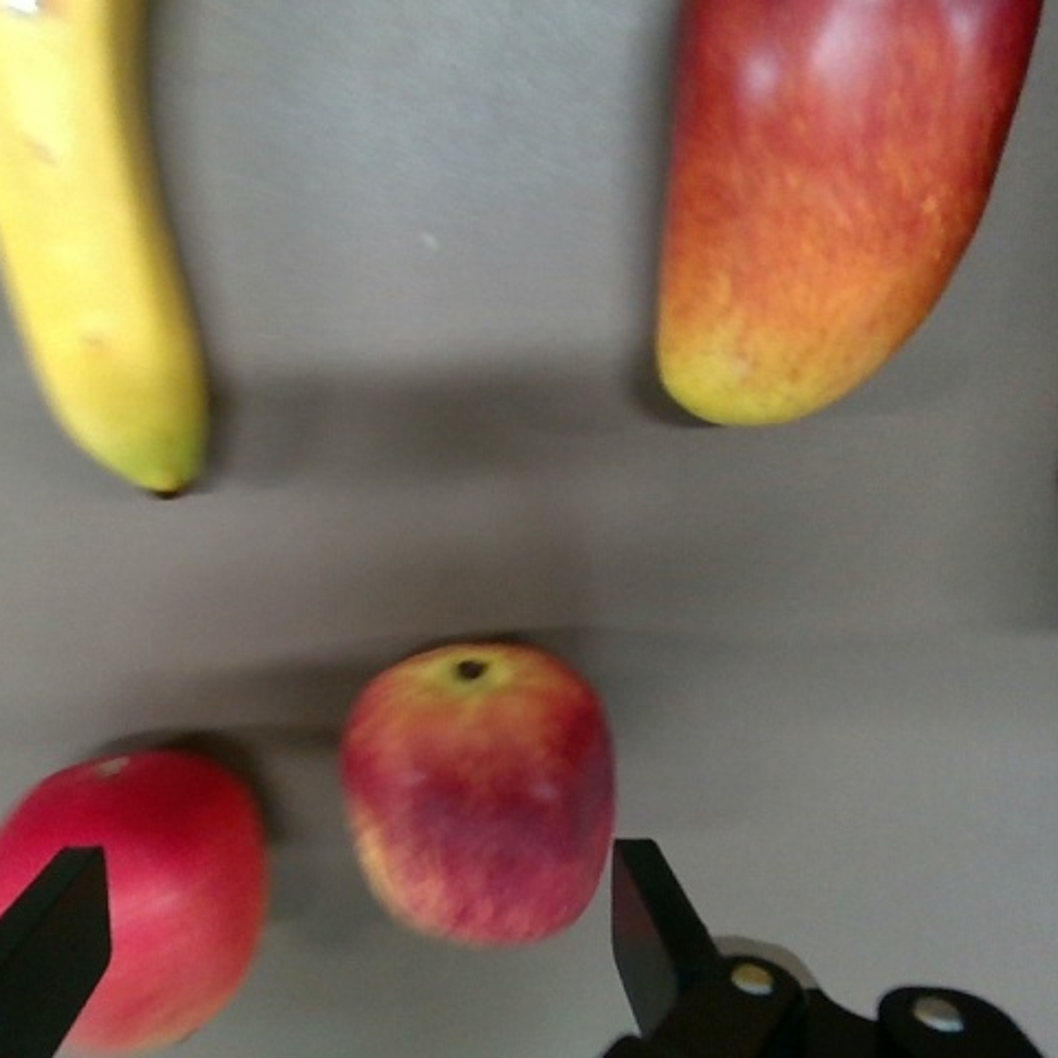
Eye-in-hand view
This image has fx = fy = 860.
pixel of the banana	column 69, row 221
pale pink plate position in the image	not in view
the apple near column 481, row 790 physical width (centimeters)	6.7
